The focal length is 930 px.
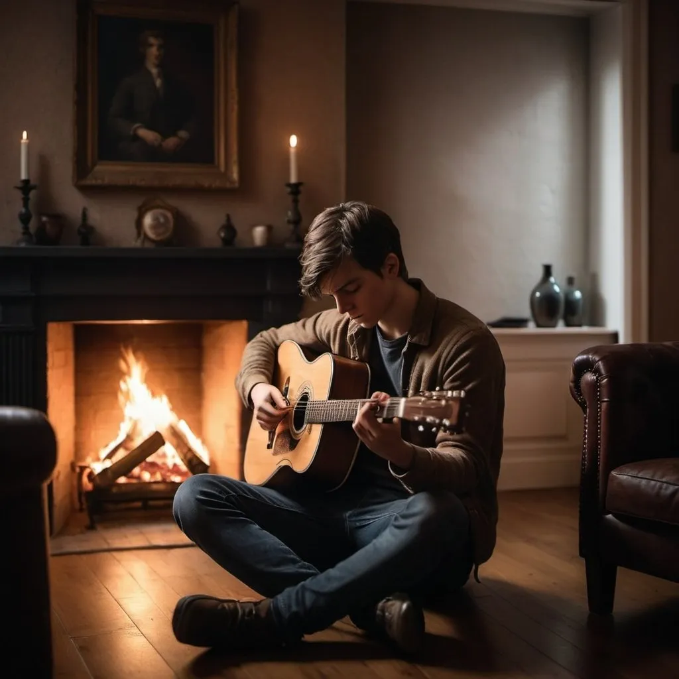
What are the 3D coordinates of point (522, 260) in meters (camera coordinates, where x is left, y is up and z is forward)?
(-0.83, 0.36, 4.18)

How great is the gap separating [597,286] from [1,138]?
257cm

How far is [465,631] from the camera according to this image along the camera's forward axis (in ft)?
7.14

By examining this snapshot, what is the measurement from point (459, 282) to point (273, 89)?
119 centimetres

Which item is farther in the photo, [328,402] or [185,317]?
[185,317]

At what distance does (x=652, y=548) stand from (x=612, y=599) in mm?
221

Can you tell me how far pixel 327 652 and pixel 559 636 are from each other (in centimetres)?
55

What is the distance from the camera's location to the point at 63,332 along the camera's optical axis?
11.6 feet

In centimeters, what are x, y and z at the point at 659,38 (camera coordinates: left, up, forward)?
(-139, 130, 402)

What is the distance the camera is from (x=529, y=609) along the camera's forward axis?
2.36 meters

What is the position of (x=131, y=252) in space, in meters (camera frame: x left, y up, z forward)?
(0.73, 0.31, 3.27)

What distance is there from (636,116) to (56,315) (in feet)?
8.34

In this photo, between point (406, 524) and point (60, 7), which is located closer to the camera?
point (406, 524)

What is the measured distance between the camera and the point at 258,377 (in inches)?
99.7

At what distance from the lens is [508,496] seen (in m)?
3.82

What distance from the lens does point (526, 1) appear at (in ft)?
12.8

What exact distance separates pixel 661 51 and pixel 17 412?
11.3 ft

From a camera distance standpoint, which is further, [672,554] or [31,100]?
[31,100]

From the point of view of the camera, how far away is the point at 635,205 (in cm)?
401

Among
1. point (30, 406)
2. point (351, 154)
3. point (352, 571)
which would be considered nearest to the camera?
point (352, 571)

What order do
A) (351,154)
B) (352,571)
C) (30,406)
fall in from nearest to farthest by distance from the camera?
1. (352,571)
2. (30,406)
3. (351,154)

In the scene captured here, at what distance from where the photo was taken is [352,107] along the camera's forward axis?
392 cm

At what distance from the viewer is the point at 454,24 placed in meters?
4.02
